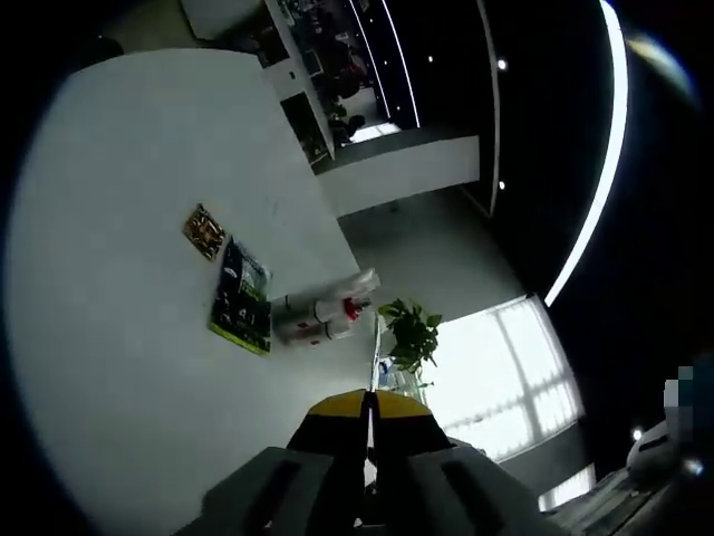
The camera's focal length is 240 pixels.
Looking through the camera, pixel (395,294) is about 294.6 centimetres away.
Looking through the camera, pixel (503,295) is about 257.0 centimetres away.
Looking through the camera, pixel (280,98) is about 151.1 centimetres away.
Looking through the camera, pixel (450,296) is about 275.2 centimetres away.
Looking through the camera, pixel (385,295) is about 297.1 centimetres away.
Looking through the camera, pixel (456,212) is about 340.8 centimetres away.
